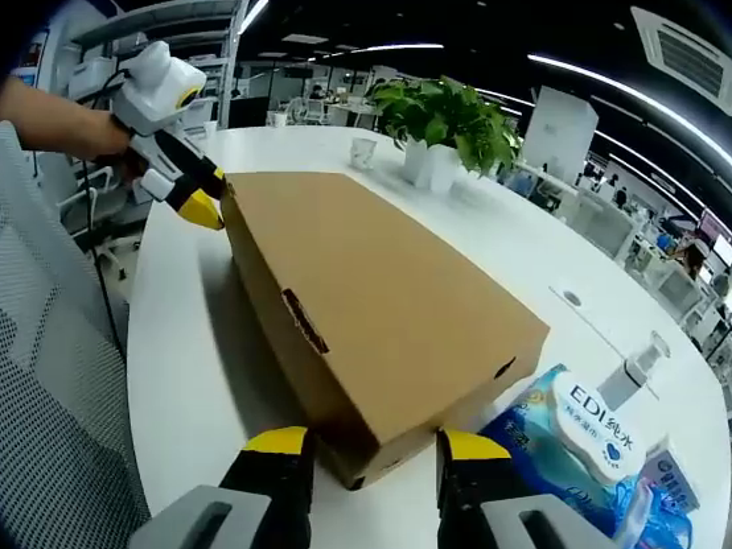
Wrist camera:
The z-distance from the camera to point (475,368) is 4 in.
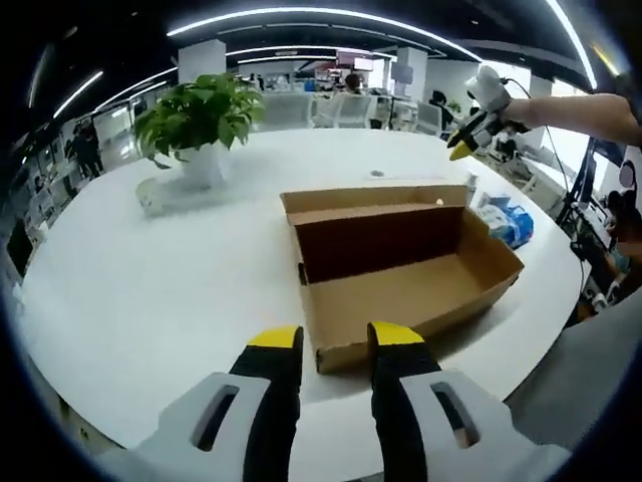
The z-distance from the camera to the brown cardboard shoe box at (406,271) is 12 in.
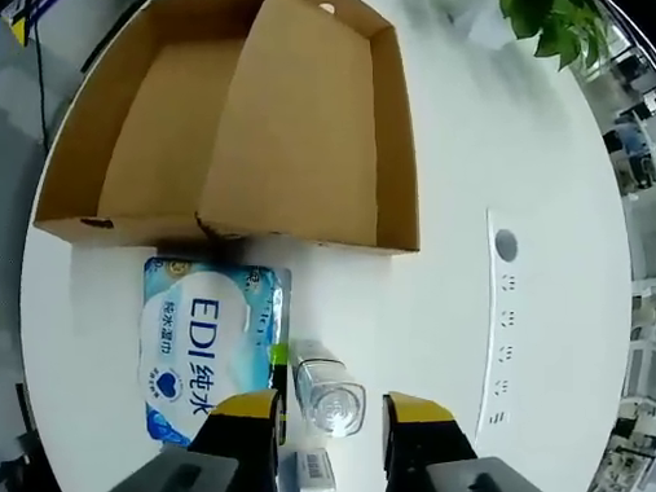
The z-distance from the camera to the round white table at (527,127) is 13 in.
